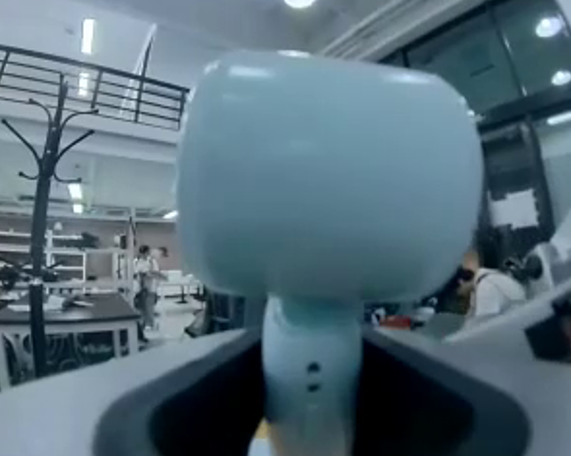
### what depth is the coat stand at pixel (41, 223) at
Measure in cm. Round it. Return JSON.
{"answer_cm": 82}

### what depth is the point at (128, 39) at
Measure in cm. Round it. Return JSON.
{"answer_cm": 392}

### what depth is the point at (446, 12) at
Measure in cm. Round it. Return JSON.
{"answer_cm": 292}

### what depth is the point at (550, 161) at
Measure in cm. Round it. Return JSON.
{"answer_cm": 256}

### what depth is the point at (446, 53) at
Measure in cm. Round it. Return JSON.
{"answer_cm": 332}

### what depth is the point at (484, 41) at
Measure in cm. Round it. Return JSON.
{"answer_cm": 288}

